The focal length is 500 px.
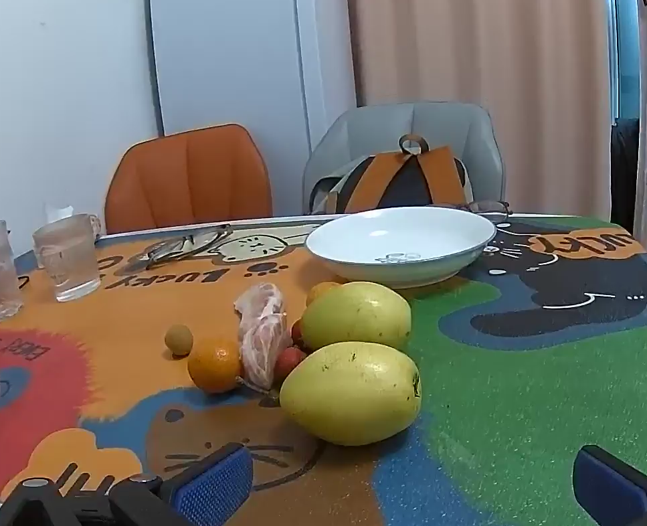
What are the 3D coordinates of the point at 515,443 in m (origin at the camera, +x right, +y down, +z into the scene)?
(0.108, 0.102, 0.256)

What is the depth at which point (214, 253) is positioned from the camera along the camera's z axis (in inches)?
27.13

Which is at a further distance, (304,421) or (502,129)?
(502,129)

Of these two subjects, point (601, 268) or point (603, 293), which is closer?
point (603, 293)

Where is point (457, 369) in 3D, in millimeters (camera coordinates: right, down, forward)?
(94, 75, 337)

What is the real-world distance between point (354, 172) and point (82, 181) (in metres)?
0.72

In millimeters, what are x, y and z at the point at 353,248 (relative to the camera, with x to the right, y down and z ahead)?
(35, -17, 581)

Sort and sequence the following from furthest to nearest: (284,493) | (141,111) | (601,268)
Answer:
1. (141,111)
2. (601,268)
3. (284,493)

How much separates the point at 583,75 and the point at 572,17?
21.7 cm

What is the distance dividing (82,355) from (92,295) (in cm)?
18.3

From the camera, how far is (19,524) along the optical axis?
0.230 feet

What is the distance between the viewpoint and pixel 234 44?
4.402ft

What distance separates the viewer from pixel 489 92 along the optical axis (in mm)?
1606

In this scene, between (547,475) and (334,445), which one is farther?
(334,445)

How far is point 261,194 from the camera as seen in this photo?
1328 mm

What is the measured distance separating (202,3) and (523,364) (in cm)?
140.6

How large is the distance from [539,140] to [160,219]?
125.6cm

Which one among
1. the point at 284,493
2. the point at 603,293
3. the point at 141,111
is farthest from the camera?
the point at 141,111

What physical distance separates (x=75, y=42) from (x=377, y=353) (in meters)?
1.30

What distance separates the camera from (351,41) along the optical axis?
167.1cm

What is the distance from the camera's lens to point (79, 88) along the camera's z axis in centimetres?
117.5

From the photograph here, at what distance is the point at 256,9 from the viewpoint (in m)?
1.29

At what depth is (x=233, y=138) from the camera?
1.36m
